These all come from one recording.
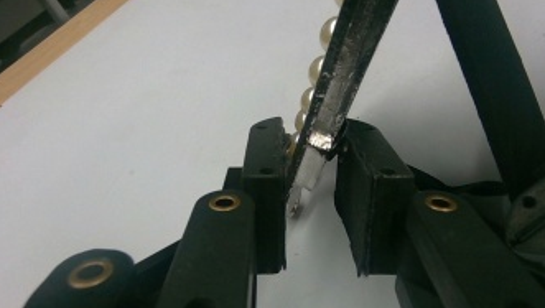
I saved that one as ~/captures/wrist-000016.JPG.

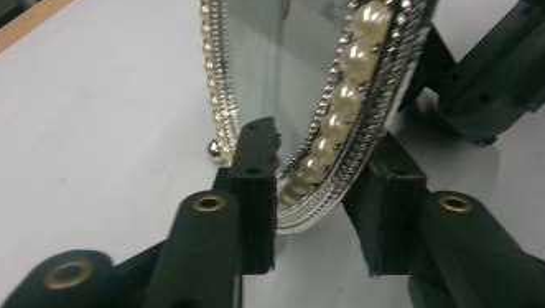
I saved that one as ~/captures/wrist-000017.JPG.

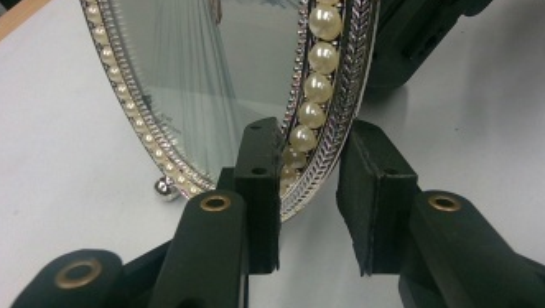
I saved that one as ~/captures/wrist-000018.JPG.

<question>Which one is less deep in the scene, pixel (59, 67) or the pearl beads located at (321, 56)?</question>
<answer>The pearl beads located at (321, 56)</answer>
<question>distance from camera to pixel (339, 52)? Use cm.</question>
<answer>8.7 cm</answer>
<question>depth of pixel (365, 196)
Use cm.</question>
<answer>8.2 cm</answer>
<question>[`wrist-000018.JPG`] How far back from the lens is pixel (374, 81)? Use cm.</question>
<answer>14.7 cm</answer>
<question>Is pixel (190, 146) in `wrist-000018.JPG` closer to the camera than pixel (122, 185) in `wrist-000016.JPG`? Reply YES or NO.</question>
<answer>YES</answer>
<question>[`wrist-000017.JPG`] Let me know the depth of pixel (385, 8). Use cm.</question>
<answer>6.5 cm</answer>
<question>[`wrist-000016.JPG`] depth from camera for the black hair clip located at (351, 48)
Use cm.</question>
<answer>8.2 cm</answer>
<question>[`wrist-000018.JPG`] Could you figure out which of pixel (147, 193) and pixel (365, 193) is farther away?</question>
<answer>Pixel (147, 193)</answer>
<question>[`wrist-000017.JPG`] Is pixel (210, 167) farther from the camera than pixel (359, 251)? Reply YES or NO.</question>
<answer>YES</answer>
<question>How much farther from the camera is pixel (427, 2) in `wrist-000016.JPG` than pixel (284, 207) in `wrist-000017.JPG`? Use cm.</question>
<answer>17.2 cm</answer>
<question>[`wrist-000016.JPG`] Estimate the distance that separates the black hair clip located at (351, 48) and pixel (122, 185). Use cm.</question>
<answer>17.7 cm</answer>
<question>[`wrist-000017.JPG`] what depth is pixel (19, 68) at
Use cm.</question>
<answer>29.2 cm</answer>
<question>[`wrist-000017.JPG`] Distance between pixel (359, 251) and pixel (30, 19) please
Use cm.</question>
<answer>43.0 cm</answer>
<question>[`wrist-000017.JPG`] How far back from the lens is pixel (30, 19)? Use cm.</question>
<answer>39.6 cm</answer>
